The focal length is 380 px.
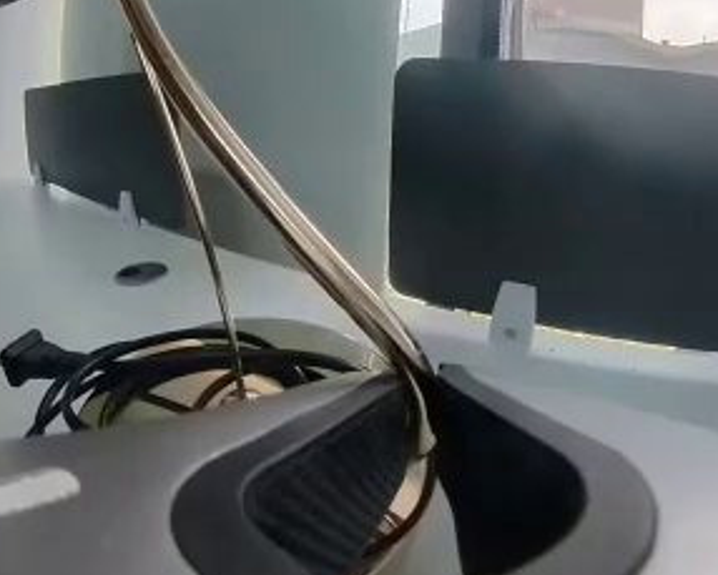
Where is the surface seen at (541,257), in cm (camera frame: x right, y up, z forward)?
(14.9, 2.0, 29.1)

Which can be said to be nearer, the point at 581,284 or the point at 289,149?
the point at 581,284

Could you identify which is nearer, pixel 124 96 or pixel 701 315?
pixel 701 315

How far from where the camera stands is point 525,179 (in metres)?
0.271

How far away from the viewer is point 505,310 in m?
0.325

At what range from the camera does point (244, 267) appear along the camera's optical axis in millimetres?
489

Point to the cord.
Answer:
(139,365)

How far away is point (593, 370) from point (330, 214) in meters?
0.457

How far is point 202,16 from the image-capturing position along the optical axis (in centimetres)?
60.8

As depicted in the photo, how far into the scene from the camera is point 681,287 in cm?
23.9

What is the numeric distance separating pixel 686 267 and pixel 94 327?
516mm

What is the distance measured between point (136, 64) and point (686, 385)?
1.111m

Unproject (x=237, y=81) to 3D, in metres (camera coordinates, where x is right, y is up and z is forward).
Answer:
(-0.234, 0.357, 0.618)

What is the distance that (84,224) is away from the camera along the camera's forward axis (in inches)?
23.98

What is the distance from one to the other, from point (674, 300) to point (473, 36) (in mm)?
481

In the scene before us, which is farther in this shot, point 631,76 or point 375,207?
point 375,207

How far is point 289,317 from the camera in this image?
15.21 inches

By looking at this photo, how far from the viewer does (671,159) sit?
20.6 centimetres
